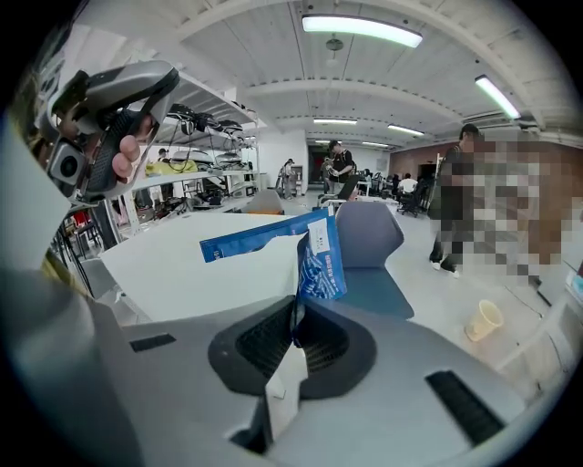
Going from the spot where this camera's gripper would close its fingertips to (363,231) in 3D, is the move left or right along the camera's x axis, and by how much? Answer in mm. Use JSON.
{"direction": "right", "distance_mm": 398}

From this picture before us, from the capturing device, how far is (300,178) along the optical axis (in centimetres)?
552.3

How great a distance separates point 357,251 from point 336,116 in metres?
4.78

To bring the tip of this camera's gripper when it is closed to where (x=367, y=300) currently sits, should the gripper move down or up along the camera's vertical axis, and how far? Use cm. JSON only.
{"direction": "down", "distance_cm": 28.3}

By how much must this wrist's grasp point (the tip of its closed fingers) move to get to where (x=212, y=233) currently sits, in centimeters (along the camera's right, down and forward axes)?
(-32.0, -3.2, 39.3)

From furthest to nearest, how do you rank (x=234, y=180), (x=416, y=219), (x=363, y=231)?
(x=416, y=219) > (x=234, y=180) > (x=363, y=231)

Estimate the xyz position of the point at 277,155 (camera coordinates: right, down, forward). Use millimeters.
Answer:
(-733, -3037, 5301)

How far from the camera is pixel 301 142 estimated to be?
495.9 centimetres

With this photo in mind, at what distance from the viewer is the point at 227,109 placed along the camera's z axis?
52.59 inches

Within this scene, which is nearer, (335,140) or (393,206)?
(335,140)

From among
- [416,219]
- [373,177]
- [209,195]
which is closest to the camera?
[209,195]

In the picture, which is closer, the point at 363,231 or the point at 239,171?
the point at 363,231

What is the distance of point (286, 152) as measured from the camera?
5.20 metres

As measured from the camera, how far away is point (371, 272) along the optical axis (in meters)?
0.73

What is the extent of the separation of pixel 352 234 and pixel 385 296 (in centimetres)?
36.6

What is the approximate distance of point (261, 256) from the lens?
370mm

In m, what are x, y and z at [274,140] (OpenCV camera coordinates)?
(-0.838, -3.643, 5.061)

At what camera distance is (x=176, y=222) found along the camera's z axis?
629 mm

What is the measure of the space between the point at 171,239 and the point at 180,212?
745 millimetres

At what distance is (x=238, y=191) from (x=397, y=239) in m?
2.10

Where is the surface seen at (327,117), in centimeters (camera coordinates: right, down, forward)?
(105.9, -364.2, 371.8)

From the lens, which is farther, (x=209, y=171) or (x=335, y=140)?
(x=335, y=140)

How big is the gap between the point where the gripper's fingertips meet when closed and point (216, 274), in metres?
0.27

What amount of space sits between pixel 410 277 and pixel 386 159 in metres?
5.93

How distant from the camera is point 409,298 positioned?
3.135 feet

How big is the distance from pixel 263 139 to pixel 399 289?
6352mm

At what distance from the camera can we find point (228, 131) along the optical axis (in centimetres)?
138.0
